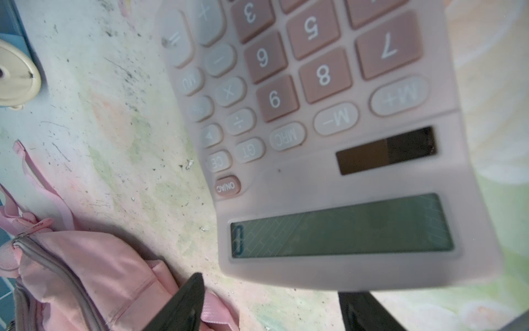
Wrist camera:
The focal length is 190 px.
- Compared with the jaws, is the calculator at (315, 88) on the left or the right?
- Right.
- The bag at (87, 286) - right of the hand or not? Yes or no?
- No.
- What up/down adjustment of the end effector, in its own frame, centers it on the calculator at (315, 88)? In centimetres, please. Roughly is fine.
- Up by 8 cm.
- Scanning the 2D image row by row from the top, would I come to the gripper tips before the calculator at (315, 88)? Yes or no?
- No.
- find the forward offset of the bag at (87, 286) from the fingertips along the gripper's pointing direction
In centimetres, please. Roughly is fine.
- 6 cm.
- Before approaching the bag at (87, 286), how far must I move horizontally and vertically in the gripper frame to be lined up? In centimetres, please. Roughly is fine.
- Left by 19 cm; down by 9 cm.
